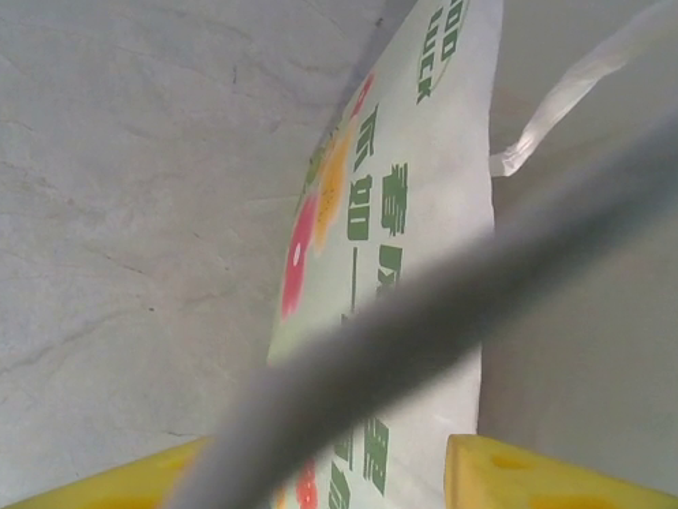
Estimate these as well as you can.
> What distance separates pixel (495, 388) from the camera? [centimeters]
Around 37.7 cm.
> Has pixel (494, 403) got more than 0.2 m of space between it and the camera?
Yes.
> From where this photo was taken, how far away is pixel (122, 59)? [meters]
Around 0.337 m.
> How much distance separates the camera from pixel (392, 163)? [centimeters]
Around 14.8 cm.
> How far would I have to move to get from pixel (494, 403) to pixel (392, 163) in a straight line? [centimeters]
Around 28.0 cm.
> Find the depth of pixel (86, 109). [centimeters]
Around 32.9 cm.
